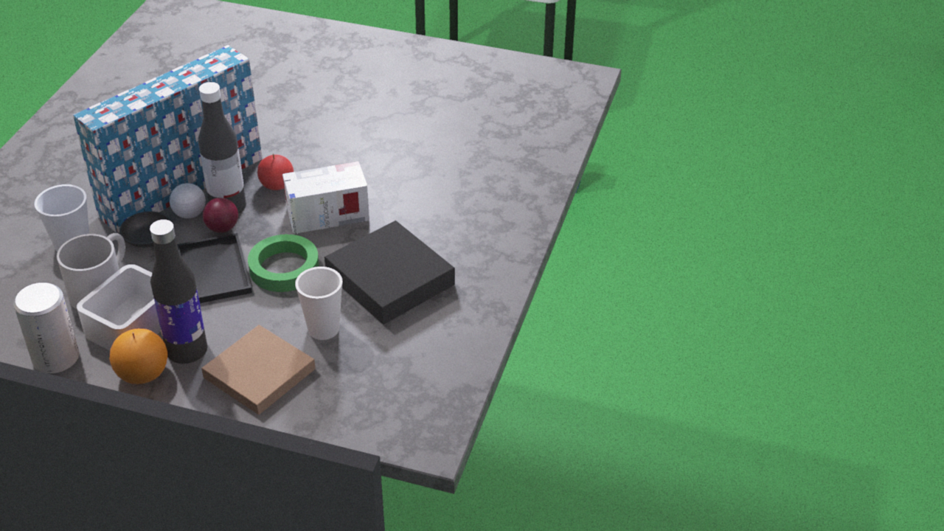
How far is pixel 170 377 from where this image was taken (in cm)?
181.5

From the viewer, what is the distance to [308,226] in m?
2.048

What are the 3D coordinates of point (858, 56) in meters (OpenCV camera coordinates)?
(1.253, -0.678, 4.144)

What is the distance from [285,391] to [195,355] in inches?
5.88

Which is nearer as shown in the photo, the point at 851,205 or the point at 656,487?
the point at 656,487

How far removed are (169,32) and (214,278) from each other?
0.746m

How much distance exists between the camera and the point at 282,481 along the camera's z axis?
1.296m

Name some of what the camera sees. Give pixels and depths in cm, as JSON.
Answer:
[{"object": "box", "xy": [326, 197], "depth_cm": 201.9}, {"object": "mug", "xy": [88, 257], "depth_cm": 194.3}]

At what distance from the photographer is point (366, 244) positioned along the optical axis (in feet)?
6.483

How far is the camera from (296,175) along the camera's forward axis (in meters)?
2.044

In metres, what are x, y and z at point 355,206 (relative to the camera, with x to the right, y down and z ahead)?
(-0.187, -0.094, 2.048)

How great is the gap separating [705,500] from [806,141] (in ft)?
4.631

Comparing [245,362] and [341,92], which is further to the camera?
[341,92]

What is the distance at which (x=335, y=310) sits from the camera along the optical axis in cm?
183.9

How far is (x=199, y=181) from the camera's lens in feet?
6.951

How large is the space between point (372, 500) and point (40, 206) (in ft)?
3.155

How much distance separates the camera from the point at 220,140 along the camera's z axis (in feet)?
6.516

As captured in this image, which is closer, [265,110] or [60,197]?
[60,197]
